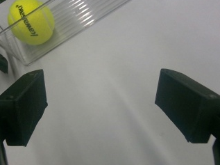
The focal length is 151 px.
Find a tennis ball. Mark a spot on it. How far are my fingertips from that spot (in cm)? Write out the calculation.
Where the fingertips would meet: pixel (102, 90), depth ≈ 11.2 cm
Tennis ball: pixel (31, 21), depth ≈ 20.5 cm
Forward = object depth - fingertip depth = 20.5 - 11.2 = 9.3 cm
Right of the fingertips ≈ -9.0 cm
Down from the fingertips ≈ -8.9 cm
Total distance = √(forward² + right² + down²) = √(9.3² + (-9.0)² + (-8.9)²) = 15.7 cm
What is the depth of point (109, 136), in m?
0.173
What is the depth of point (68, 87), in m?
0.215
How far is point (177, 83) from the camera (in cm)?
8.2
